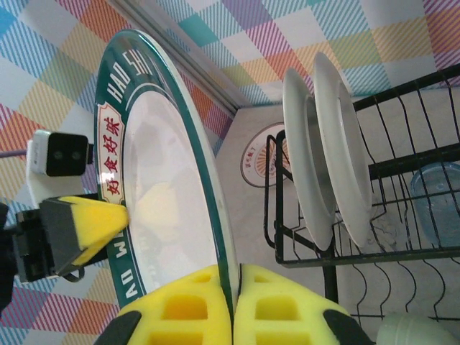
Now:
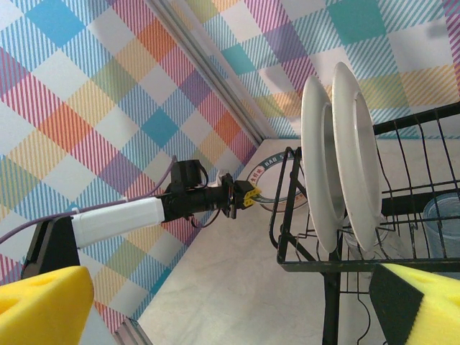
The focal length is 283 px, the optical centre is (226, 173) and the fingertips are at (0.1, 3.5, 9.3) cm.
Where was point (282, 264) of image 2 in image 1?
[281, 264]
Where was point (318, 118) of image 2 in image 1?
[301, 115]
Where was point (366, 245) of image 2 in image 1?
[362, 242]
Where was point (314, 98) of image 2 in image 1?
[294, 100]
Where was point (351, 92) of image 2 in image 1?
[334, 90]
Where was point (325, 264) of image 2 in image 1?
[324, 261]
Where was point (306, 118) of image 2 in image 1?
[289, 120]
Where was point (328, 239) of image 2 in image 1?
[323, 238]
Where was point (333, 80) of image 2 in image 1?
[314, 78]
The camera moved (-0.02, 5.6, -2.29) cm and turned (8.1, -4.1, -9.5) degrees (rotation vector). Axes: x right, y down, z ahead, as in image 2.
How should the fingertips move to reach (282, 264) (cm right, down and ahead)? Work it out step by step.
Same point in image 1: (281, 264)
Lens distortion: small
With the camera's turn undone = (281, 264) rotated by (-8.1, 4.1, 9.5) degrees = (286, 323)
Disparity in y = 323 - 264 = 59 px
Pixels from centre = 323 - 173 = 150 px
Depth = (focal length * move down - pixels from centre * move ahead) / disparity = (283 * 5.6 - 150 * (-2.29)) / 59 = (1584.8 - (-343.5)) / 59 = 1928.3 / 59 = 32.7 cm
Right of the camera = (x - centre x) * depth / focal length = (282 - 226) * 32.7 / 283 = 6.5 cm
Down from the camera = (y - centre y) * depth / focal length = (264 - 173) * 32.7 / 283 = 10.5 cm
Offset = (right, down, depth) - fingertips = (6.5, 10.5, 32.7) - (0.1, 3.5, 9.3) = (6.4, 7.0, 23.4) cm
Would the fingertips close on that exact spot? no
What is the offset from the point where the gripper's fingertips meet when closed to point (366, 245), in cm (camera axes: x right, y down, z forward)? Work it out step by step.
Same point in image 1: (362, 242)
Lens distortion: small
With the camera's turn undone = (362, 242) rotated by (-8.1, 4.1, 9.5) degrees = (378, 315)
Disparity in y = 315 - 245 = 70 px
Pixels from centre = 315 - 173 = 142 px
Depth = (focal length * move down - pixels from centre * move ahead) / disparity = (283 * 5.6 - 142 * (-2.29)) / 70 = (1584.8 - (-325.18)) / 70 = 1909.98 / 70 = 27.3 cm
Right of the camera = (x - centre x) * depth / focal length = (366 - 226) * 27.3 / 283 = 13.5 cm
Down from the camera = (y - centre y) * depth / focal length = (245 - 173) * 27.3 / 283 = 6.9 cm
Offset = (right, down, depth) - fingertips = (13.5, 6.9, 27.3) - (0.1, 3.5, 9.3) = (13.4, 3.4, 18.0) cm
Would the fingertips close on that exact spot? no
